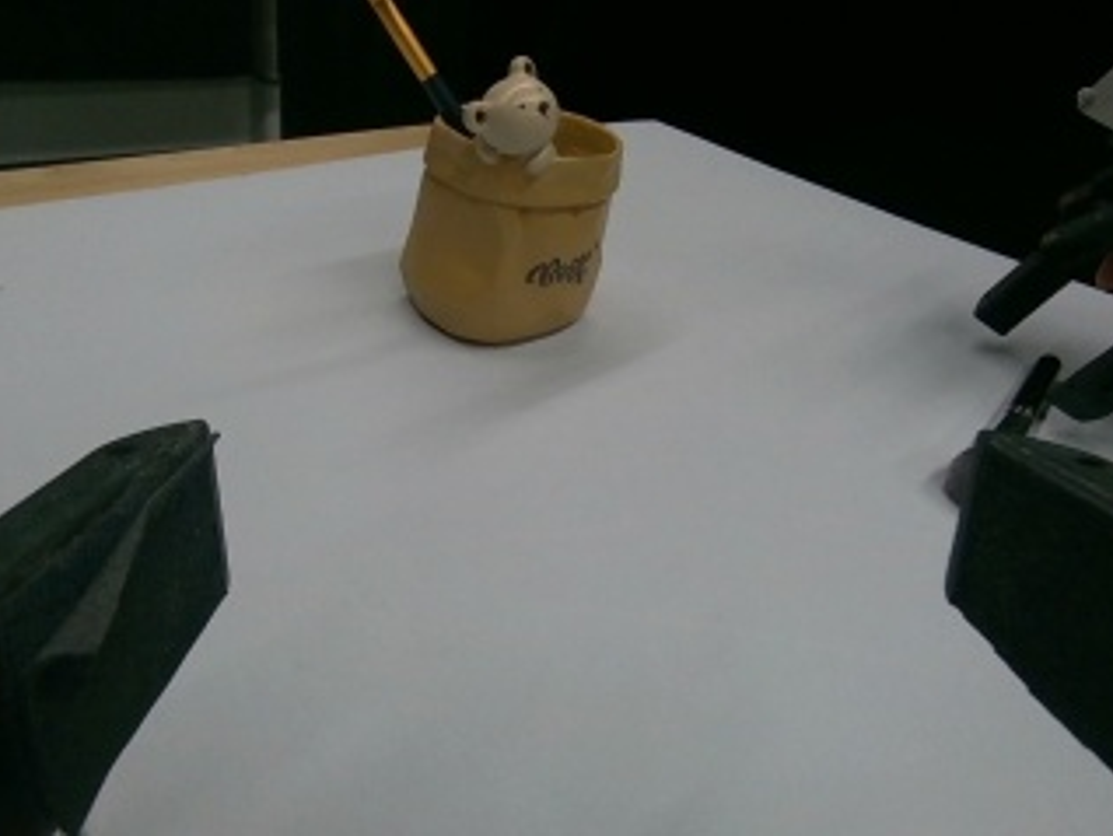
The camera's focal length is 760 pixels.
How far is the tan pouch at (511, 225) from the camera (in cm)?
30.4
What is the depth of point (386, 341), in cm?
30.6
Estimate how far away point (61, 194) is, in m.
0.388
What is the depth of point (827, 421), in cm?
31.0
